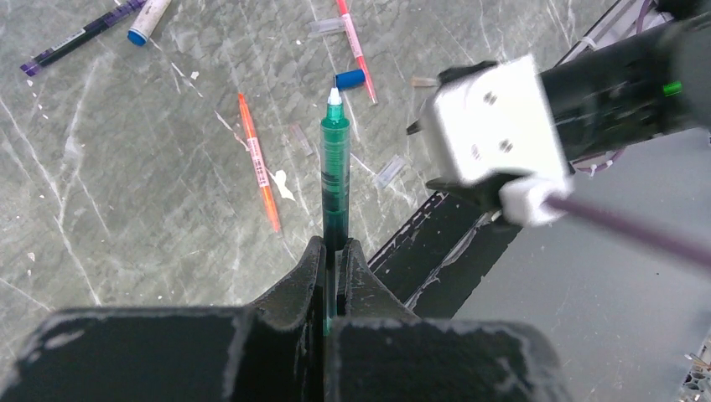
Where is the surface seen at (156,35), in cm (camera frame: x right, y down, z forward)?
(-18.5, -15.6, 33.4)

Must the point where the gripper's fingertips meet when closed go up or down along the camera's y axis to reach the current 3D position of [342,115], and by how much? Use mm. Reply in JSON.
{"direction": "up", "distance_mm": 44}

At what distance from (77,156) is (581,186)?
1.933 ft

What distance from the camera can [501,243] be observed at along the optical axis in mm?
448

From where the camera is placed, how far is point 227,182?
0.347 meters

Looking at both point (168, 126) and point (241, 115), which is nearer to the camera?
point (168, 126)

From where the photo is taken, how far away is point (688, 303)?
22.53 inches

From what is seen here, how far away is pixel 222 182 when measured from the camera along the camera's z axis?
345mm

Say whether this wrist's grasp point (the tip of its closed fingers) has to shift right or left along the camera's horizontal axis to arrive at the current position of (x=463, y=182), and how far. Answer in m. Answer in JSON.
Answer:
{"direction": "right", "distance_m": 0.050}

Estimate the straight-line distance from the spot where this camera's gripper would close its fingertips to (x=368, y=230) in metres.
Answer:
0.245

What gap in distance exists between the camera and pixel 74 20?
1.025 feet

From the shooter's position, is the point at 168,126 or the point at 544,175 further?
the point at 168,126

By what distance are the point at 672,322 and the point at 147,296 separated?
2.371 feet

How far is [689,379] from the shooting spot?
1.831 feet

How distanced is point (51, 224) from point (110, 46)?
6.43 inches

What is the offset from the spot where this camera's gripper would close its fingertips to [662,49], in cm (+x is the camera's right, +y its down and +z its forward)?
(14.8, -8.8, 1.6)

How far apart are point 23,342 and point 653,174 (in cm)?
79.9

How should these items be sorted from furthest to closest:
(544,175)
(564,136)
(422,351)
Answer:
(564,136) > (544,175) > (422,351)

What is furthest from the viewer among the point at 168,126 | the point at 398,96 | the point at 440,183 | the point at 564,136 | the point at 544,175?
the point at 398,96

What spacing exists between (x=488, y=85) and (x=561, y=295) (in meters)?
0.440

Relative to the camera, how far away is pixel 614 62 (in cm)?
18.3

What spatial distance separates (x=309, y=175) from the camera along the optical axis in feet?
1.231

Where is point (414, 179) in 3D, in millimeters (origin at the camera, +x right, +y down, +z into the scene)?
(69, -27, 417)

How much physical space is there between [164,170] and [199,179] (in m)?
0.031

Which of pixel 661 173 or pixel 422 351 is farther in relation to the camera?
pixel 661 173

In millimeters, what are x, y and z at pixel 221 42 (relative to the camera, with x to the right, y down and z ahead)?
(-131, -158, 354)

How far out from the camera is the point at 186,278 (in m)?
0.329
